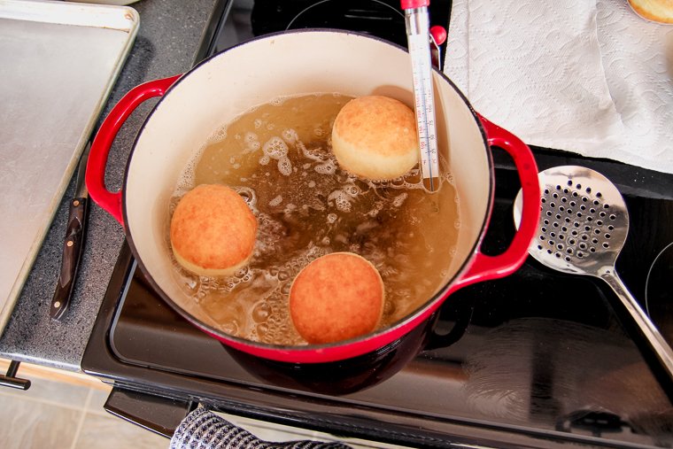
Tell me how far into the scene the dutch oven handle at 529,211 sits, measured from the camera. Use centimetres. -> approximately 54.6 cm
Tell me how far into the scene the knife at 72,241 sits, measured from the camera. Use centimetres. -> approximately 68.1 cm
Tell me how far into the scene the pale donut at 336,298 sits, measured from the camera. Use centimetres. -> approximately 56.9 cm
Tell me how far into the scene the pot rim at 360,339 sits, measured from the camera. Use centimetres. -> approximately 50.2 cm
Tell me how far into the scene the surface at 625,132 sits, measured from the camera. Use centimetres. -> approximately 69.6 cm
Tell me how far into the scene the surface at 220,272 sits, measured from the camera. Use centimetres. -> approximately 62.9 cm
